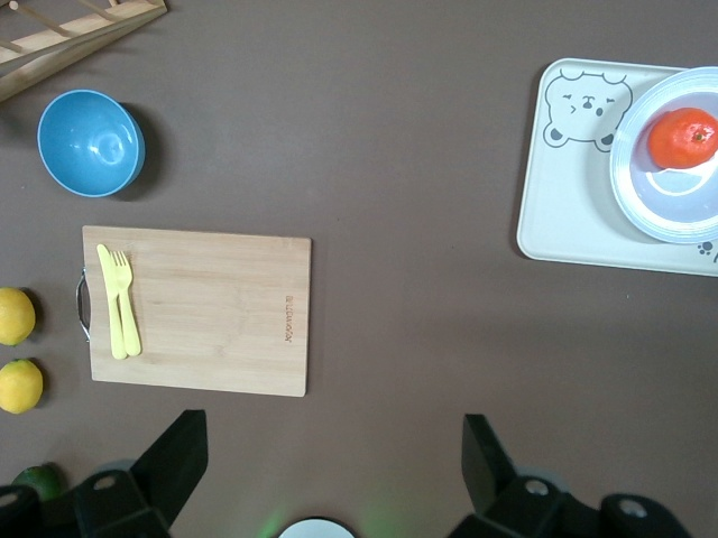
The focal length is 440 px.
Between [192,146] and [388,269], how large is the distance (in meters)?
0.33

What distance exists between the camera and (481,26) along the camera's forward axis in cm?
56.5

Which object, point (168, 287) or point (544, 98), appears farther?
point (168, 287)

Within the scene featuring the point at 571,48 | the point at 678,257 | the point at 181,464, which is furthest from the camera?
the point at 678,257

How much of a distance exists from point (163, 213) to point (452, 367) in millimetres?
479

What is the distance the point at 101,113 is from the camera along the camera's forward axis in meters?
0.58

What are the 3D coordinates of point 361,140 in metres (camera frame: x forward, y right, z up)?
(0.596, -0.001, 0.183)

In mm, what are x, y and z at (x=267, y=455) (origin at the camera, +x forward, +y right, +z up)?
(687, -151, -289)

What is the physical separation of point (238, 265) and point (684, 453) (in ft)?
2.39

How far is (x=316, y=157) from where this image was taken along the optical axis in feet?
1.98

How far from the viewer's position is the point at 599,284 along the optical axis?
0.62m

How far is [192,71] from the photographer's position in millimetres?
587

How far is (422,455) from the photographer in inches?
26.66

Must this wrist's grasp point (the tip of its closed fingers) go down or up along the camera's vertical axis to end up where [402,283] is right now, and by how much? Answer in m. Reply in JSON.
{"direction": "up", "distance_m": 0.049}

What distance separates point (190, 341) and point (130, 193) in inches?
9.07

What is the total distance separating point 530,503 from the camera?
9.8 centimetres

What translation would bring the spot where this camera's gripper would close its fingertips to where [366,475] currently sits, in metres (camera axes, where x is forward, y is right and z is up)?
(0.523, 0.016, -0.259)

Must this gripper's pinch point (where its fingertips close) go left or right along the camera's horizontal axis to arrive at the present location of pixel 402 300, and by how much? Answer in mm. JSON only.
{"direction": "right", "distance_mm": 68}

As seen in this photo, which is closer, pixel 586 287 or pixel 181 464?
pixel 181 464

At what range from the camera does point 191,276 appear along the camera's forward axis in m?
0.62

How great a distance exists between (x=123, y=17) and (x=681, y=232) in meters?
0.79

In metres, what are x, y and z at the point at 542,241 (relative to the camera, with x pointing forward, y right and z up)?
(0.608, 0.252, 0.045)

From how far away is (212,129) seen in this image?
1.969ft

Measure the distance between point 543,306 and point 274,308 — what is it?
390mm

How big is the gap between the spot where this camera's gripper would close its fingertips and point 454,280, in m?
0.49

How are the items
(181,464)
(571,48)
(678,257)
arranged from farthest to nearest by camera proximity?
(678,257) → (571,48) → (181,464)
